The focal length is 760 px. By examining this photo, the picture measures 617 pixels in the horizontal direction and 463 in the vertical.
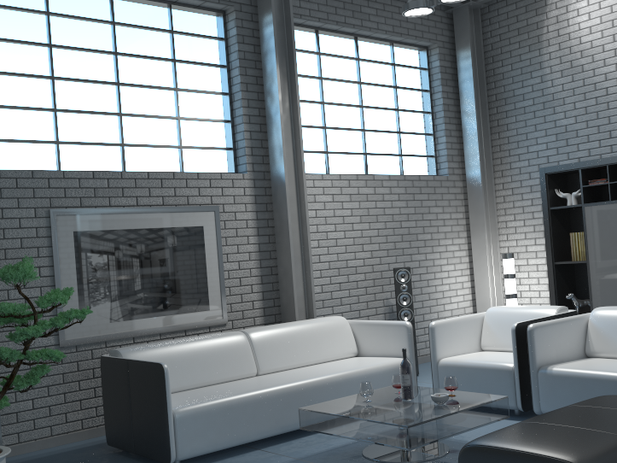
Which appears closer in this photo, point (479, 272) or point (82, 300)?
point (82, 300)

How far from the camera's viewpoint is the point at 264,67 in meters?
6.77

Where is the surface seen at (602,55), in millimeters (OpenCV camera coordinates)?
(2934, -1752, 7680)

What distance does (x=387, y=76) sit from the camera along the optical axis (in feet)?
27.2

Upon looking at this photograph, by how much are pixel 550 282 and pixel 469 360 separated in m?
2.35

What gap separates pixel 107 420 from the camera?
508 centimetres

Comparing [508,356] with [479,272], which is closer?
[508,356]

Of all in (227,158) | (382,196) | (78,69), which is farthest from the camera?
(382,196)

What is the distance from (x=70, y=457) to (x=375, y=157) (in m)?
4.47

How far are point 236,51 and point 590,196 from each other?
362 cm

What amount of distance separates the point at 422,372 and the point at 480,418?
3.07m

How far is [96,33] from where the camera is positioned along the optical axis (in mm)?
6085

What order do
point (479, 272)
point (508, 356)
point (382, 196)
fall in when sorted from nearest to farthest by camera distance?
point (508, 356) → point (382, 196) → point (479, 272)

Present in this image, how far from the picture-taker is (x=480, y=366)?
5432 millimetres

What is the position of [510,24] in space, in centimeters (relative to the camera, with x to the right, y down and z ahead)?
(223, -228, 846)

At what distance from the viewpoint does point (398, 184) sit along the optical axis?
26.2ft

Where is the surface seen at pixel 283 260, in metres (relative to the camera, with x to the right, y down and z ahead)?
(-0.22, 0.25, 6.67)

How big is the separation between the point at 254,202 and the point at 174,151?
84 cm

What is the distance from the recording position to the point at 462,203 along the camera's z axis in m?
8.68

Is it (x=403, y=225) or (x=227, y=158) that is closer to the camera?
(x=227, y=158)

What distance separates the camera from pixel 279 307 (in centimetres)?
684

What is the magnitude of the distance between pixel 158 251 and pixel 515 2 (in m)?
4.97

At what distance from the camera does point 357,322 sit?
249 inches
